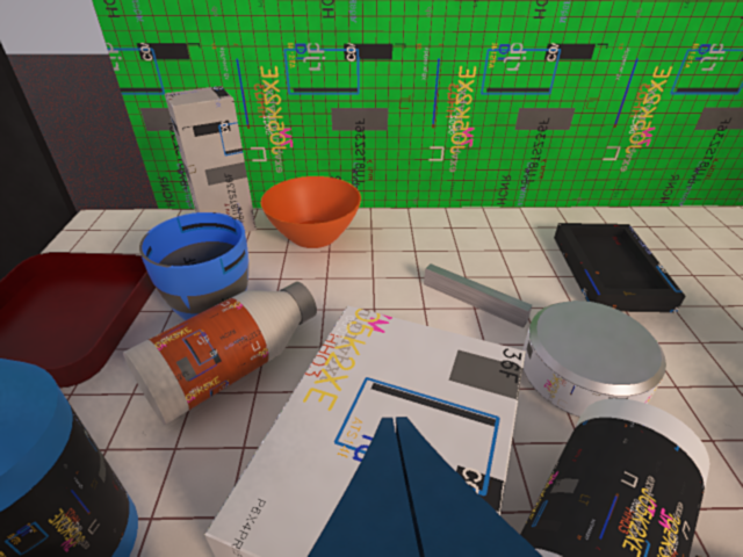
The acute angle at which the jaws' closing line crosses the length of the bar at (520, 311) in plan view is 38°.
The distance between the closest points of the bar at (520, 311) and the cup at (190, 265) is 146 millimetres.
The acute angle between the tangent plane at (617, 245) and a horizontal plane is 0°.
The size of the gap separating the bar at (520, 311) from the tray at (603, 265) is 57 millimetres.
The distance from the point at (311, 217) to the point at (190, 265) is 139 millimetres.
